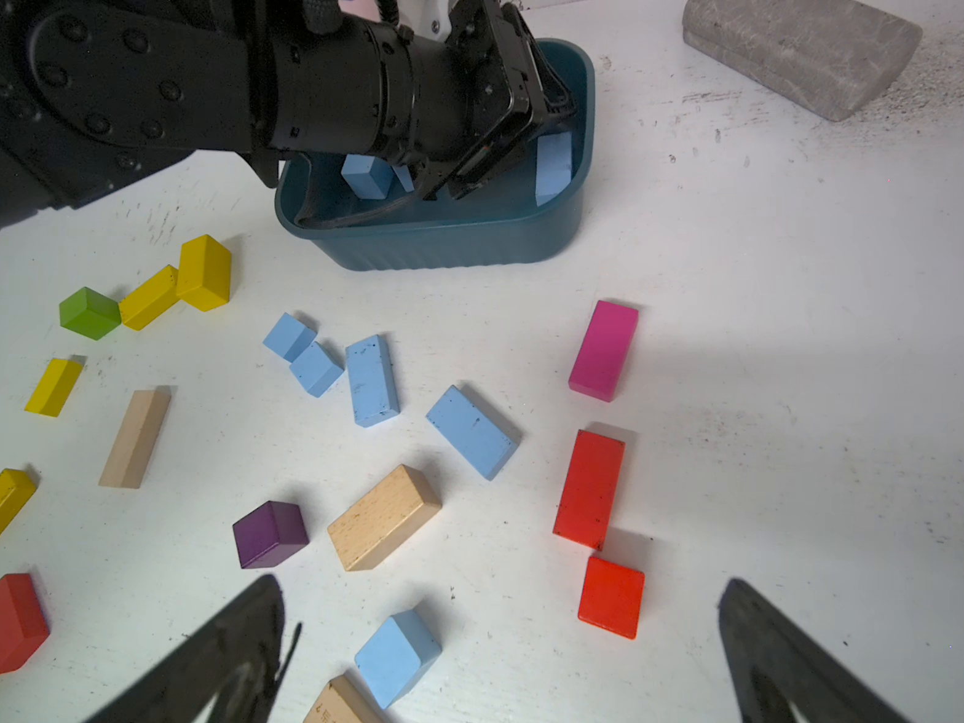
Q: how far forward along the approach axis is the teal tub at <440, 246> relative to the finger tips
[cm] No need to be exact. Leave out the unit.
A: 25
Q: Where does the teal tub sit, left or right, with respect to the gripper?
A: left
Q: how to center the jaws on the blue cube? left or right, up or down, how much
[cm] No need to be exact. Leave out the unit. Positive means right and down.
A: -6, +14
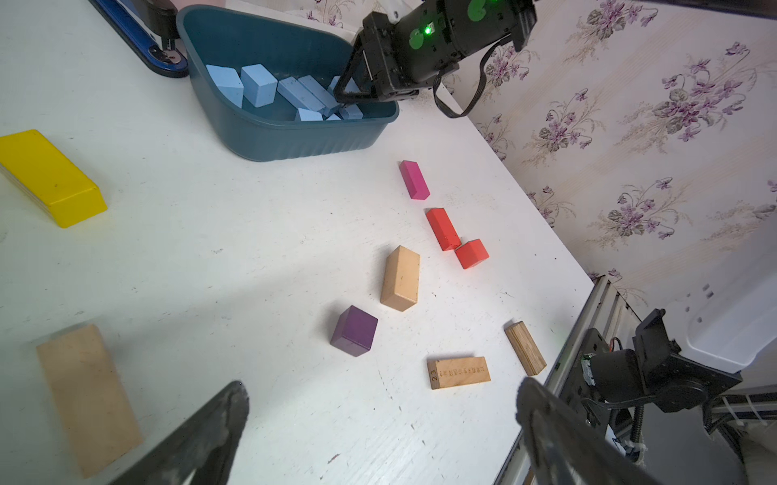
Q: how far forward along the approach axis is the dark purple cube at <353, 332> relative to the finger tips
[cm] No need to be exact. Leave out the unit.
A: 12
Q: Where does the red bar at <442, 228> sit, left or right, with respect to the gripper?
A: right
